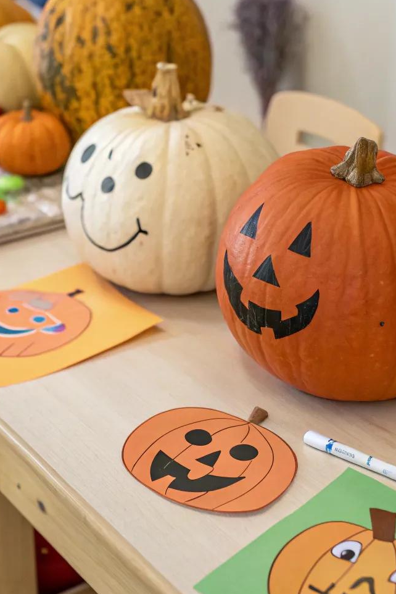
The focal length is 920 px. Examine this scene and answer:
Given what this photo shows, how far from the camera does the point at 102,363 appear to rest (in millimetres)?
962

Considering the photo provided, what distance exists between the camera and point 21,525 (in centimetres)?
110

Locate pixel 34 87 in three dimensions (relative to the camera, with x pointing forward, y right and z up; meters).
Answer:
(1.49, -0.27, 0.34)

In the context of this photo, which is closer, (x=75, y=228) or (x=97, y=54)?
(x=75, y=228)

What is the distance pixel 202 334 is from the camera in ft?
3.34

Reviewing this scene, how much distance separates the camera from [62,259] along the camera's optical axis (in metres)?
1.19

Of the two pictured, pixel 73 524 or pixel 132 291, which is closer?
pixel 73 524

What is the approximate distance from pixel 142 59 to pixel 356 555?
852 millimetres

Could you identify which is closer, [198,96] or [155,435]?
[155,435]

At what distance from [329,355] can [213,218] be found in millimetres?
261

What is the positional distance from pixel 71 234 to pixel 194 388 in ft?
0.98

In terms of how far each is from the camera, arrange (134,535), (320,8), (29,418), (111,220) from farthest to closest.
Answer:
(320,8) → (111,220) → (29,418) → (134,535)

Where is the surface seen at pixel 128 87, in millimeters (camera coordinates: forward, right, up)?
(1343, -101, 305)

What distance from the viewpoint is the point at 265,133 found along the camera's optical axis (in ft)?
6.40

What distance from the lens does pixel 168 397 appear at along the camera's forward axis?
0.90 m

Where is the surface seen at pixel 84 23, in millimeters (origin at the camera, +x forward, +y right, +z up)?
(1324, -163, 393)

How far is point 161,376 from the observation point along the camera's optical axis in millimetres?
935

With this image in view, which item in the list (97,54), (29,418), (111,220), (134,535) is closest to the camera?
(134,535)

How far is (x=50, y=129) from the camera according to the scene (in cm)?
138

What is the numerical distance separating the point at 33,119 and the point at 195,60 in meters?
0.26

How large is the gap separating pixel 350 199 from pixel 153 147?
276mm

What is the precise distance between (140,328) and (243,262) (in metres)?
0.19

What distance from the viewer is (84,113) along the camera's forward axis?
137 centimetres
